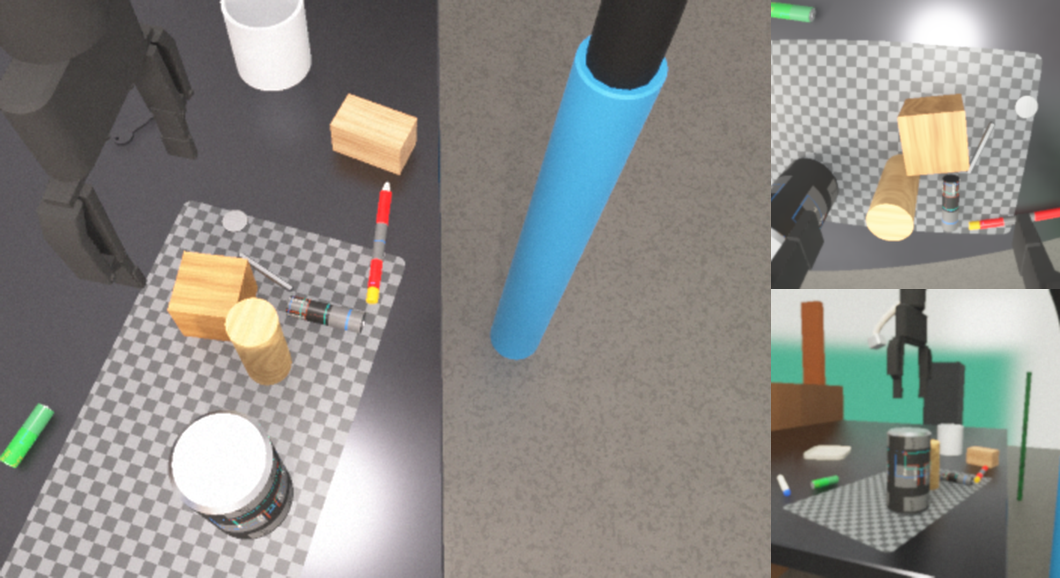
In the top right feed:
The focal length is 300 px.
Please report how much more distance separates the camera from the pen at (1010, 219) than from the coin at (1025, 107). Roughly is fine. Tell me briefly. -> 49 mm.
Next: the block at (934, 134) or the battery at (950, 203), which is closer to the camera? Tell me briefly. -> The closer one is the block.
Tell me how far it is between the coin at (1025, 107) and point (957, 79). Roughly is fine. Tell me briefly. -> They're about 72 mm apart.
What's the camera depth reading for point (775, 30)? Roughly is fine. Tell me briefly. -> 265 mm, roughly.
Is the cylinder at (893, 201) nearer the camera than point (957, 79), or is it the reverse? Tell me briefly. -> I'd say the cylinder at (893, 201).
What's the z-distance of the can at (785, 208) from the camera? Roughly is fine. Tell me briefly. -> It's roughly 237 mm from the lens.
